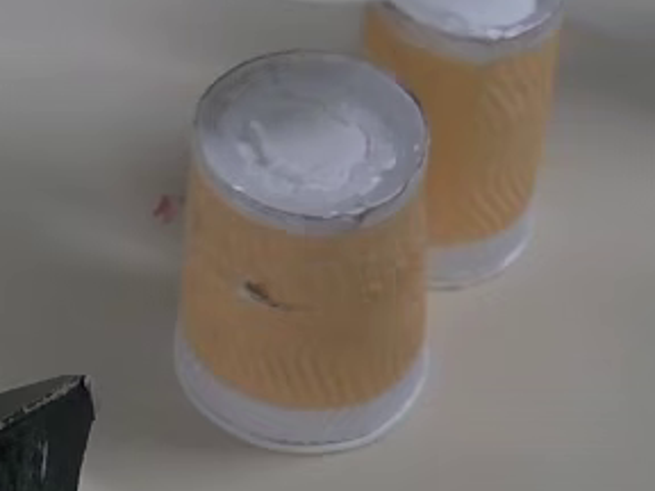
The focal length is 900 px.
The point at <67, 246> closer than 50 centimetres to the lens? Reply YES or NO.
YES
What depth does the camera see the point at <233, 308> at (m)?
approximately 0.200 metres
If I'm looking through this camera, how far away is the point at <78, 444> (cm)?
approximately 9.2 centimetres
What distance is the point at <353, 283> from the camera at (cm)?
approximately 19.3 centimetres
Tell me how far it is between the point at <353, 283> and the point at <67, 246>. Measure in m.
approximately 0.110 metres
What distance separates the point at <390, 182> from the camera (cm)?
approximately 18.7 centimetres
